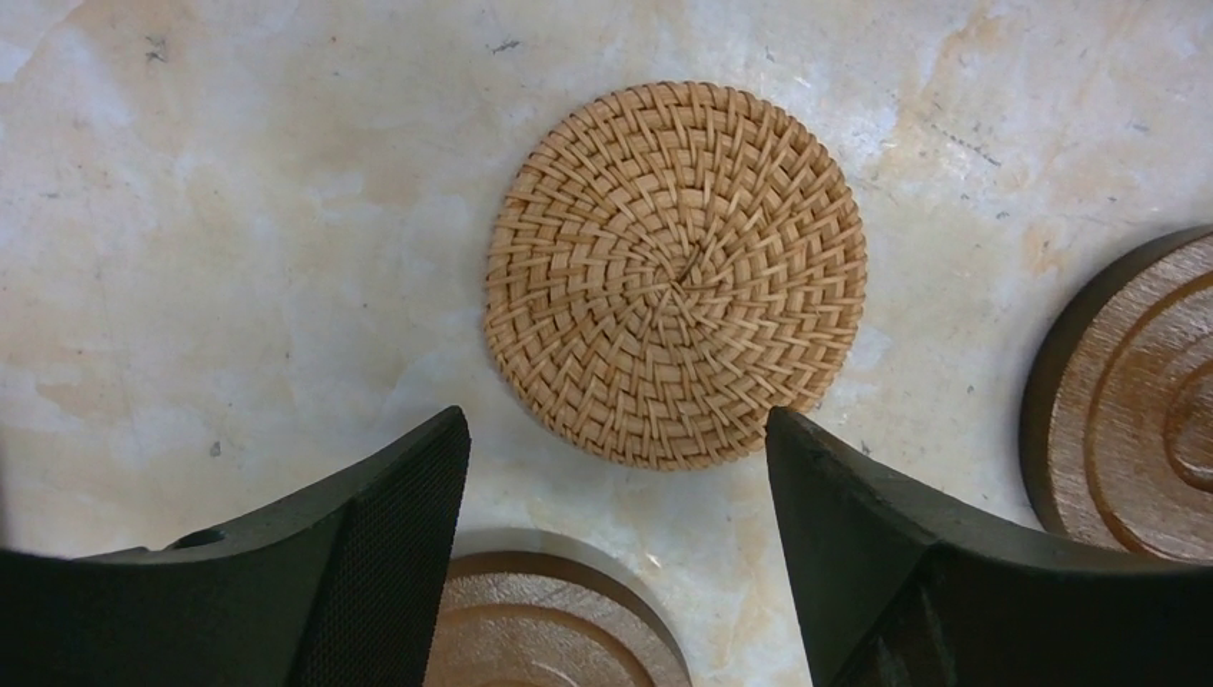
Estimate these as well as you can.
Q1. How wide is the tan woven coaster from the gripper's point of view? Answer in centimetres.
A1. It's about 9.6 centimeters across.

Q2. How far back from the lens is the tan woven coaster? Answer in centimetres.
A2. Looks like 16.0 centimeters.

